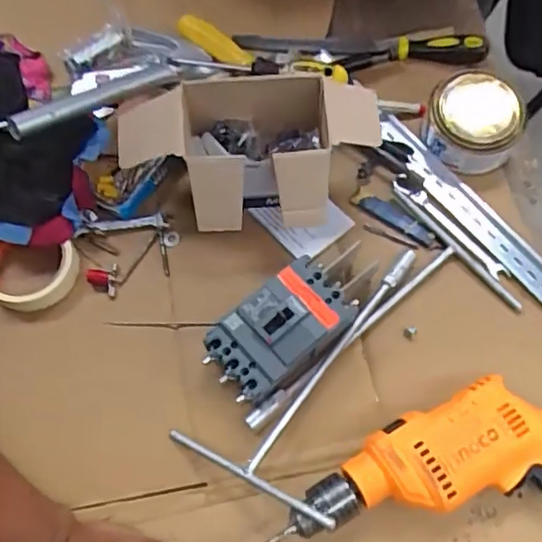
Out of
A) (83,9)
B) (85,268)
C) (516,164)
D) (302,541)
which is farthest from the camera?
(83,9)

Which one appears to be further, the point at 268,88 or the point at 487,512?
the point at 268,88

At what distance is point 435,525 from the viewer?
0.538 metres

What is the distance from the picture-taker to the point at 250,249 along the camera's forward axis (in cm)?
66.3

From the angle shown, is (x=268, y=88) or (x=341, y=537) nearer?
(x=341, y=537)

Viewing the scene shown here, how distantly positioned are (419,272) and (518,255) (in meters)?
0.109

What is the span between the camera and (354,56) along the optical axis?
0.766 m

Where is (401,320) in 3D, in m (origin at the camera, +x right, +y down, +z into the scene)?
(0.132, 0.050, 0.632)

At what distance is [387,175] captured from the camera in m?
0.702

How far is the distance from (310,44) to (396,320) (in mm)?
345

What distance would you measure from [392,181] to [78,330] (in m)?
0.369

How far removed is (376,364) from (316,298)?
0.102 metres

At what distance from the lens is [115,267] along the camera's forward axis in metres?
0.658

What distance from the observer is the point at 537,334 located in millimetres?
618

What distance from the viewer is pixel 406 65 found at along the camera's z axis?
778 millimetres

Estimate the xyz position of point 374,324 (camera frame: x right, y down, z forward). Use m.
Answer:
(0.104, 0.054, 0.625)

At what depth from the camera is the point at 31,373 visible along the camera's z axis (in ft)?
2.053

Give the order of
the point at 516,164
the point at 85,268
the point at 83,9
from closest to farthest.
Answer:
1. the point at 85,268
2. the point at 516,164
3. the point at 83,9

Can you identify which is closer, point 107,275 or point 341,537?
point 341,537

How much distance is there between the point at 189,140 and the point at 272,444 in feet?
1.053

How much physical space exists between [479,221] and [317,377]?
0.812 feet

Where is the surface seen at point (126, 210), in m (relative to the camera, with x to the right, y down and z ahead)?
(-0.154, -0.064, 0.684)

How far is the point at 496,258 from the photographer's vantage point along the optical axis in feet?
2.153
